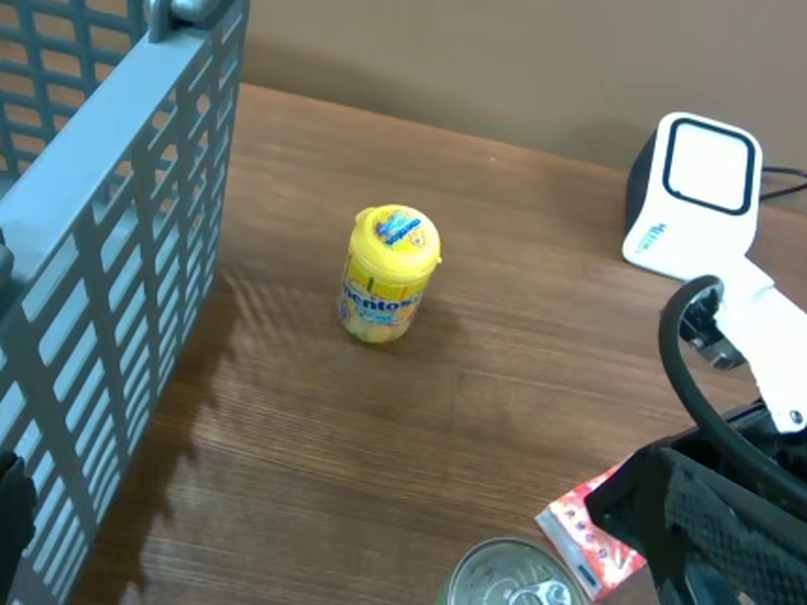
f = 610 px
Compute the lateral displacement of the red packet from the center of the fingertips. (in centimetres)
right by 14.8 cm
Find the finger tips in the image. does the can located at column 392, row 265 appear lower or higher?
higher
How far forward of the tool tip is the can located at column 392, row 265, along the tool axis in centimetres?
26.4 cm
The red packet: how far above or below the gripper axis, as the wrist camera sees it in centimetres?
down by 21.7 cm
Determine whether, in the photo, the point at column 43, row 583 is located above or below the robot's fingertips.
below
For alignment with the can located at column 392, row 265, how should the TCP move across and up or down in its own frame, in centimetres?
right by 3.5 cm / down by 8.9 cm
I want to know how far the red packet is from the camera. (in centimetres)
33.1 cm
